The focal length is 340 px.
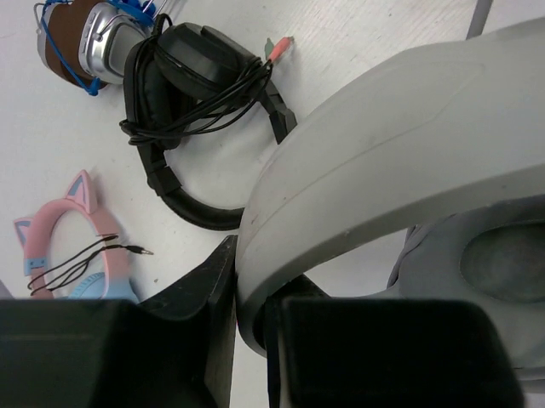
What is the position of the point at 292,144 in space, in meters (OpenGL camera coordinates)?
(0.007, 0.018, -0.095)

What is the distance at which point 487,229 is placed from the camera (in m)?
0.152

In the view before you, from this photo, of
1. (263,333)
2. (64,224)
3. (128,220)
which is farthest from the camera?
(64,224)

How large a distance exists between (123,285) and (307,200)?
35.8cm

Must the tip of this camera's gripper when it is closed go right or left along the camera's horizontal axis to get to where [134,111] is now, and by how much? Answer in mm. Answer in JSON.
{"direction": "left", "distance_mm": 105}

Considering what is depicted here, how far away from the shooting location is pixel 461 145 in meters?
0.060

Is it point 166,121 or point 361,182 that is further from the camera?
point 166,121

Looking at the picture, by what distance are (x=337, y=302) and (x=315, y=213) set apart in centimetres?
4.1

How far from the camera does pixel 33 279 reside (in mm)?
422

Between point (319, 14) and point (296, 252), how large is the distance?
0.899ft

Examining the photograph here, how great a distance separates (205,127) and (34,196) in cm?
31.3

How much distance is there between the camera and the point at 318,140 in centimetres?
8.6

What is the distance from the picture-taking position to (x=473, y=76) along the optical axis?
0.066 metres

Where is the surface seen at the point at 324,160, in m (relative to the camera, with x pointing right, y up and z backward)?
(0.014, 0.011, -0.080)

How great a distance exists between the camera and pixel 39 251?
1.482 feet

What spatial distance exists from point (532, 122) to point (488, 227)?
114 millimetres

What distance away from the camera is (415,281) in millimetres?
171

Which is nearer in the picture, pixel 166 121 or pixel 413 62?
pixel 413 62

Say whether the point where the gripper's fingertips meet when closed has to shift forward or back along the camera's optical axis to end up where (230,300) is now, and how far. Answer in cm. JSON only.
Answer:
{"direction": "back", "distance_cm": 4.3}

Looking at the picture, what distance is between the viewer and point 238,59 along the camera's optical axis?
261 mm

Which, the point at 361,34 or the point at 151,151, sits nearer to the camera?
the point at 361,34

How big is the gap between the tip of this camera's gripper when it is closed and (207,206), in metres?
0.199

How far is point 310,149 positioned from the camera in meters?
0.087

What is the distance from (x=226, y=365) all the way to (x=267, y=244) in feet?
0.140

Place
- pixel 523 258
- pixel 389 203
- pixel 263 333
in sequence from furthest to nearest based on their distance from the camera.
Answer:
1. pixel 523 258
2. pixel 263 333
3. pixel 389 203

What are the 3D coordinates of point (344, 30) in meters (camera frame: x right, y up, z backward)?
(0.065, 0.148, -0.277)

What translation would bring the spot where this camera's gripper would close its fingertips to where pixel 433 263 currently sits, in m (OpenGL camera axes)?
(0.088, -0.011, -0.014)
